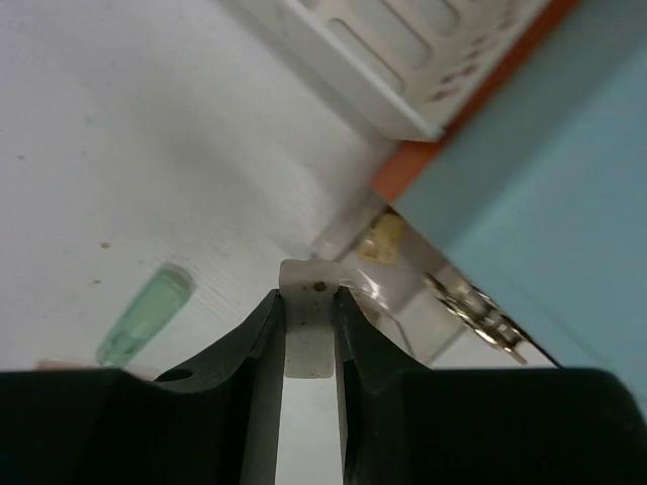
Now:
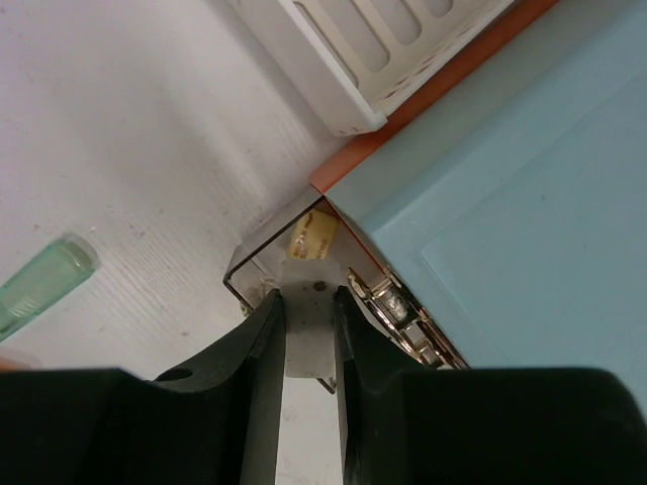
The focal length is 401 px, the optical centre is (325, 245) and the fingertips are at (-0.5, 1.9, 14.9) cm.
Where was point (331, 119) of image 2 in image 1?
[384, 126]
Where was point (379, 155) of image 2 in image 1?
[443, 154]
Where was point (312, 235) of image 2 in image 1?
[381, 236]
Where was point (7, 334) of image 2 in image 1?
[133, 354]
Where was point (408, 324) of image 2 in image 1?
[486, 317]
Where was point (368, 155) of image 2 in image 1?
[430, 155]
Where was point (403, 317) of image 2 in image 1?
[482, 312]
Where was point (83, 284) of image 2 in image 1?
[185, 305]
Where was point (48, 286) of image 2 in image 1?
[158, 311]
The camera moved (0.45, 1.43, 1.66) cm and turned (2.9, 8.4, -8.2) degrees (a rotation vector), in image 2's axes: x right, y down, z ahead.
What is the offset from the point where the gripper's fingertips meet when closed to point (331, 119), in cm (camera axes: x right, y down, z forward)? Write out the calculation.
Match in image 1: (384, 126)
Lens distortion: small
With the camera's turn undone = (384, 126) rotated by (-2.9, -8.4, 8.2) degrees = (339, 154)
Shift in y = 154 - 119 = 35 px
Pixels from centre = 154 - 245 = -91 px
Depth = (focal length × move down - pixels from centre × move ahead) / shift = (401 × 1.43 - (-91) × 1.66) / 35 = (573.43 - (-151.06)) / 35 = 724.49 / 35 = 20.7 cm
Right of the camera = (x - centre x) × depth / focal length = (331 - 325) × 20.7 / 401 = 0.3 cm
Down from the camera = (y - centre y) × depth / focal length = (119 - 245) × 20.7 / 401 = -6.5 cm
From the fingertips = (right, down, depth) - fingertips = (0.3, -6.5, 20.7) - (-0.5, 1.9, 14.9) = (0.8, -8.4, 5.8) cm
Between the fingers? no
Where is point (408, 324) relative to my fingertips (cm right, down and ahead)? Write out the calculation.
Match in image 1: (486, 317)
Lens distortion: small
With the camera's turn undone = (486, 317) rotated by (-2.9, -8.4, 8.2) degrees = (410, 352)
Shift in y = 352 - 324 = 28 px
Pixels from centre = 352 - 245 = 107 px
Depth = (focal length × move down - pixels from centre × move ahead) / shift = (401 × 1.43 - 107 × 1.66) / 28 = (573.43 - 177.62) / 28 = 395.81 / 28 = 14.1 cm
Right of the camera = (x - centre x) × depth / focal length = (408 - 325) × 14.1 / 401 = 2.9 cm
Down from the camera = (y - centre y) × depth / focal length = (324 - 245) × 14.1 / 401 = 2.8 cm
From the fingertips = (right, down, depth) - fingertips = (2.9, 2.8, 14.1) - (-0.5, 1.9, 14.9) = (3.4, 0.9, -0.8) cm
Between the fingers? maybe
